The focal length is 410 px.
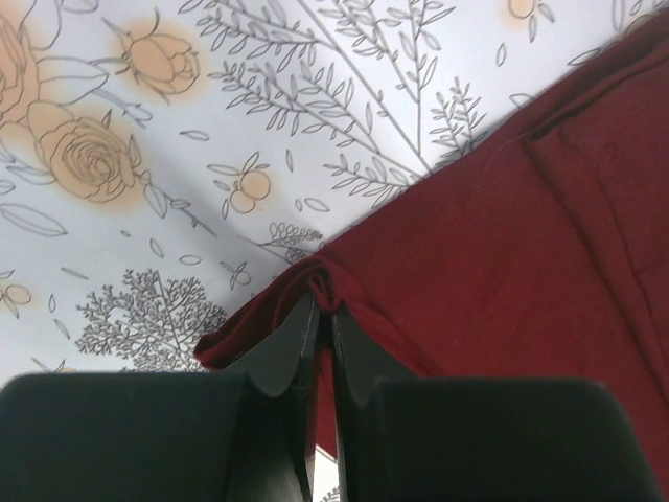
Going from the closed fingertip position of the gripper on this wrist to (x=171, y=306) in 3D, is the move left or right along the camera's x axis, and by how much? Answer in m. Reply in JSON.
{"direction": "left", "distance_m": 0.058}

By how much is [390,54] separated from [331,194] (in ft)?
0.153

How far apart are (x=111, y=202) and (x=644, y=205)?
0.616 feet

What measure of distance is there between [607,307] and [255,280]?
0.488ft

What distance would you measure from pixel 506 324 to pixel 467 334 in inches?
0.67

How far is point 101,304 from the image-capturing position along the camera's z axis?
15.3 centimetres

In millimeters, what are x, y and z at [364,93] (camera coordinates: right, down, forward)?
(12, -50, 127)

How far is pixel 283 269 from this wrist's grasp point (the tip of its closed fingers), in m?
0.020

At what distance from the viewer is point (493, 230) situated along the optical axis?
0.494ft

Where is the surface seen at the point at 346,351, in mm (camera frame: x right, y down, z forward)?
(5, 22, 92)

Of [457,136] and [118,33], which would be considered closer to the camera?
[118,33]

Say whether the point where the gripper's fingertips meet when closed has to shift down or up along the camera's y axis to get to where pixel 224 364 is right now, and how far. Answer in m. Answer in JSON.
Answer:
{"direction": "down", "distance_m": 0.026}

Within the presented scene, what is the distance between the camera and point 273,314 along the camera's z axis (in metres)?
0.155

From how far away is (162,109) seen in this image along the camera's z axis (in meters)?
0.123

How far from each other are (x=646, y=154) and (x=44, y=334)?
9.00 inches

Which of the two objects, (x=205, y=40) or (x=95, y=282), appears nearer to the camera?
(x=205, y=40)

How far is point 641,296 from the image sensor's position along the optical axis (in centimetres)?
16.8

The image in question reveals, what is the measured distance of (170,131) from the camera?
12.7cm

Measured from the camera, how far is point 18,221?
0.135 metres

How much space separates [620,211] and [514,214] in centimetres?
3.9

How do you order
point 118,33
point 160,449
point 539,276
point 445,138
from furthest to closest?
1. point 539,276
2. point 445,138
3. point 118,33
4. point 160,449

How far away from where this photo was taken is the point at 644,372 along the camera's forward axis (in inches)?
7.68

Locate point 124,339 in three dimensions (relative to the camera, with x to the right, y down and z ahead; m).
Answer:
(-0.080, 0.034, 0.162)

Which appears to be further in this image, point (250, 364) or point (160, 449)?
point (250, 364)

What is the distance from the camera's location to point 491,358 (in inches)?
7.17

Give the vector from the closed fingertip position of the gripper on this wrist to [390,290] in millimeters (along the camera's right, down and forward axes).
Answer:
(26, -4, 10)

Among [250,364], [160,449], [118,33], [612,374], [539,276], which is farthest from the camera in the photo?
[612,374]
